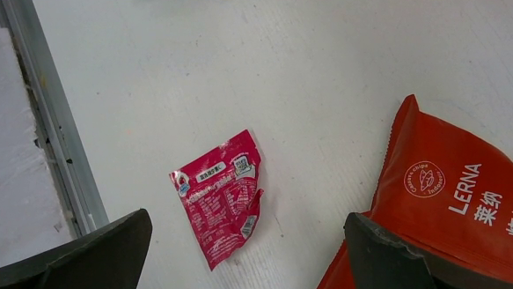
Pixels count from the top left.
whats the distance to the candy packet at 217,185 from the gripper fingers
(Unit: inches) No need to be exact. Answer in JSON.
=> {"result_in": 7}
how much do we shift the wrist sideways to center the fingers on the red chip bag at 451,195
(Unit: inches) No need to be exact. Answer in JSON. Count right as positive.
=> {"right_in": 5}
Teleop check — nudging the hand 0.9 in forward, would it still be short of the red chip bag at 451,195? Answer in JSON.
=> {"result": true}
